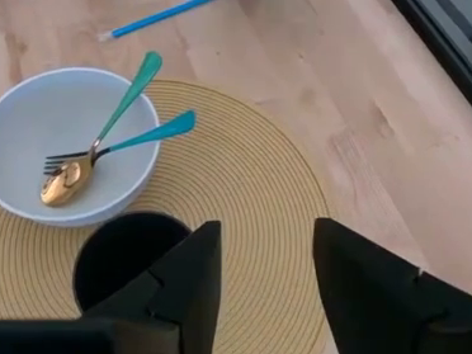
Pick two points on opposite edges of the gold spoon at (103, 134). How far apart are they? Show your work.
Real size ~ 16.3 cm
Edge pixels: (48, 205), (162, 62)
Size in the image = sqrt((162 - 48)**2 + (205 - 62)**2) = 183 px
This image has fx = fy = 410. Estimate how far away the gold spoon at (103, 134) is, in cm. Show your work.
Distance from the camera = focal length * real size / size in the image = 410 * 16.3 / 183 = 36.5 cm
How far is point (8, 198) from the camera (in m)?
0.329
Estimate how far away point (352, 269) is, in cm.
7.9
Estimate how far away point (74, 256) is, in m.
0.363
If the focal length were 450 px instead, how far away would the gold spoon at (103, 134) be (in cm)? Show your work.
Distance from the camera = focal length * real size / size in the image = 450 * 16.3 / 183 = 40.1 cm
